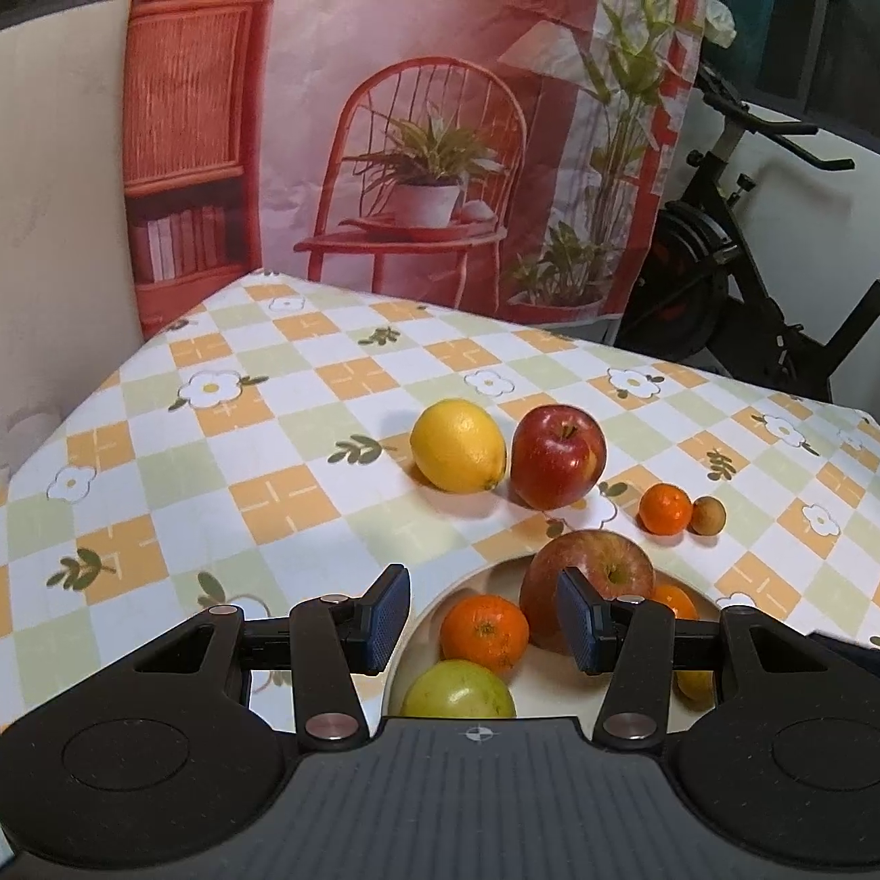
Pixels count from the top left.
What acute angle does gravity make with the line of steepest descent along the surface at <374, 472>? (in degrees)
90°
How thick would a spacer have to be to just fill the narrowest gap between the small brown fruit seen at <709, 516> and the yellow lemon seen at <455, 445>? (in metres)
0.14 m
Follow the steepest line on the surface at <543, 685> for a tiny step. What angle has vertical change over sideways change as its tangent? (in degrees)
5°
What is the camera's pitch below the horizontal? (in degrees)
38°
